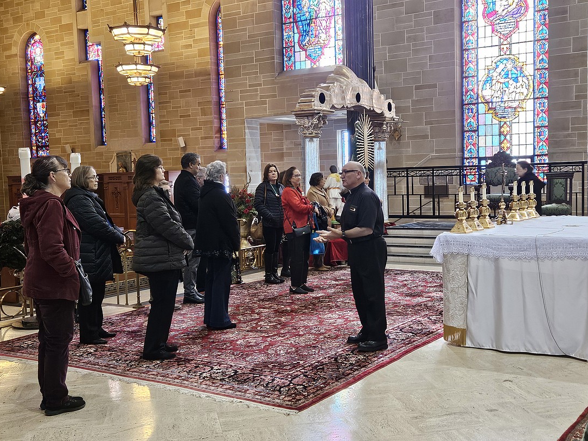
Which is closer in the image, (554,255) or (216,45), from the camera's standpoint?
(554,255)

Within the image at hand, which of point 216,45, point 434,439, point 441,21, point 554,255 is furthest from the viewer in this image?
point 216,45

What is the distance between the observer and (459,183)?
12.5 m

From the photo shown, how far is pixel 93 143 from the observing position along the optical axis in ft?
56.0

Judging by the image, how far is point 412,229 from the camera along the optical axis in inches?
402

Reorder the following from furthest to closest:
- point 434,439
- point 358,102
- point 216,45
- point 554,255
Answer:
1. point 216,45
2. point 358,102
3. point 554,255
4. point 434,439

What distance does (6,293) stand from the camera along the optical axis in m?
5.88

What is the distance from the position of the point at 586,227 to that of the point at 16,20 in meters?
18.1

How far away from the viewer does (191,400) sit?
3.58 metres

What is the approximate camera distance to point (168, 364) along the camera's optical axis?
14.0 ft

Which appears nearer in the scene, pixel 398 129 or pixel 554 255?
pixel 554 255

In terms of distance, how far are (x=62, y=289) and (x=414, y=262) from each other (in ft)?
21.4

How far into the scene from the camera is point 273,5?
46.1 ft

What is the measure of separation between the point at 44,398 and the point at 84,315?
1.45m

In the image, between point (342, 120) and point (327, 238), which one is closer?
point (327, 238)

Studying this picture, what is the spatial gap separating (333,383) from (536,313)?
158 cm

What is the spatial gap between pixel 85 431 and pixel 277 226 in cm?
443

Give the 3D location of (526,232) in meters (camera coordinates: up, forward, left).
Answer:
(-0.09, 4.53, -1.74)

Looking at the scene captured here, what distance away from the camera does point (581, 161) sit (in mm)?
10713

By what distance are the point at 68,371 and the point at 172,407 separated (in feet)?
3.71

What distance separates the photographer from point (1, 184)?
62.2 feet

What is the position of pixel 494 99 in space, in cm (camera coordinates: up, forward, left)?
(252, 1261, -419)

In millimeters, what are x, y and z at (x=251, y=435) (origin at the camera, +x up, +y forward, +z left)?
(-1083, 3049, 211)
